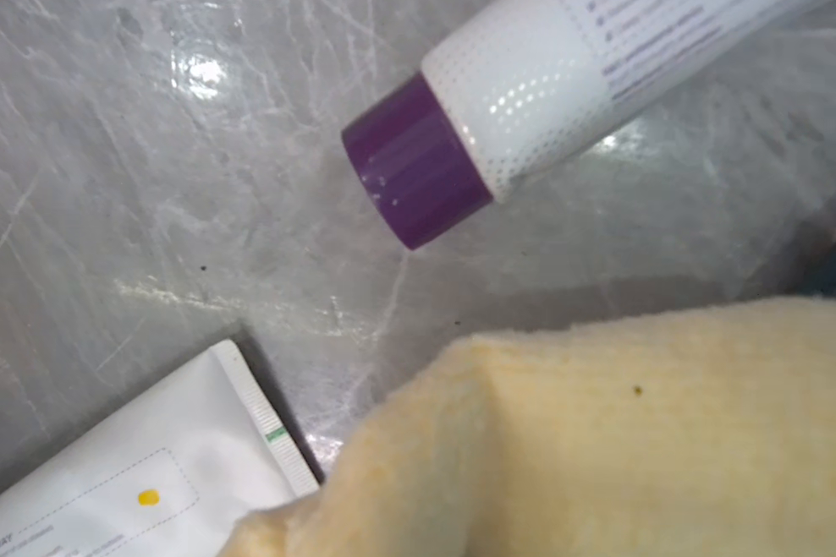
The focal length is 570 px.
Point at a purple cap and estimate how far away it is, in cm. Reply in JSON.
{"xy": [406, 151], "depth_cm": 10.3}
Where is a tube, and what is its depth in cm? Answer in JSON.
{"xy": [118, 518], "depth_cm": 14.7}
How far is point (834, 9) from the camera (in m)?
0.111
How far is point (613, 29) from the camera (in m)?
0.093
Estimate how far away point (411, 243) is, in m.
0.112
